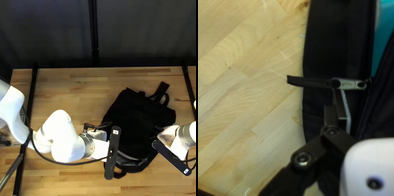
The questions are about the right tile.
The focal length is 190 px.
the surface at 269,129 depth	30.6 centimetres
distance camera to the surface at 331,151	9.9 centimetres
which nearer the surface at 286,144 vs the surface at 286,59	the surface at 286,59
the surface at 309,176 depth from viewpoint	9.4 centimetres
